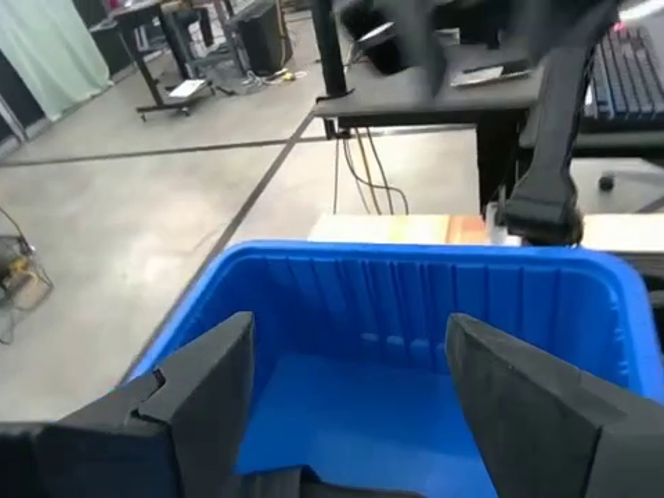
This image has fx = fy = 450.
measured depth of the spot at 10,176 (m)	4.015
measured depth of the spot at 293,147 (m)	3.110
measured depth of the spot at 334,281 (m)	0.532
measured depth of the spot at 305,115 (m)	3.481
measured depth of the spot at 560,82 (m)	0.531
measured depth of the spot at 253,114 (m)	3.756
